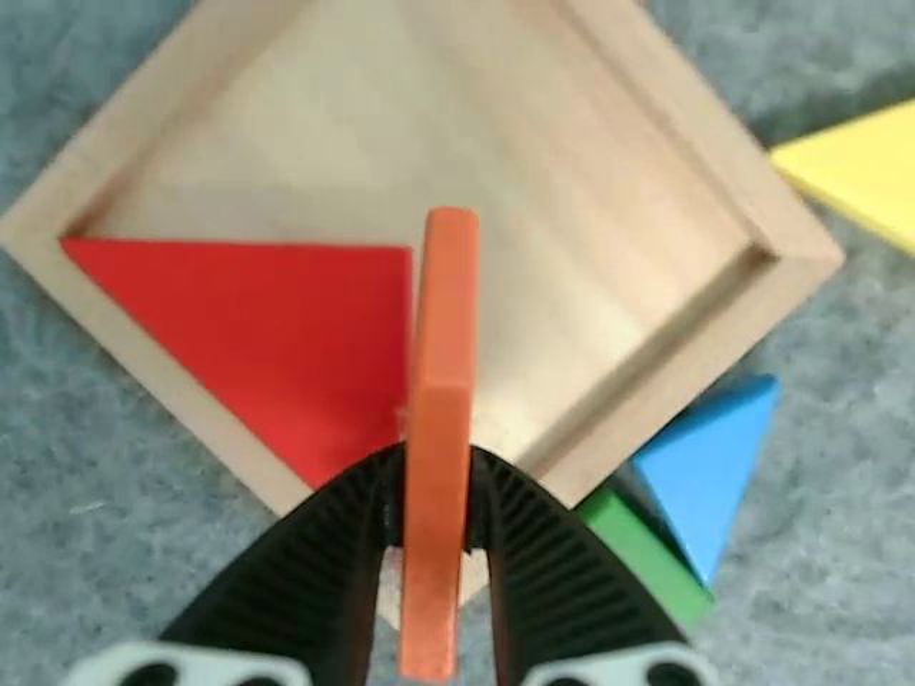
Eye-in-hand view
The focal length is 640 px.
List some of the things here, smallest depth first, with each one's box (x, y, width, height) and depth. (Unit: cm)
yellow triangle block: [771, 100, 144, 154]; 12.7 cm
red triangle block: [63, 239, 349, 250]; 12.9 cm
wooden tray: [0, 0, 841, 513]; 13.4 cm
blue triangle block: [632, 376, 146, 211]; 13.5 cm
green block: [576, 489, 137, 141]; 14.0 cm

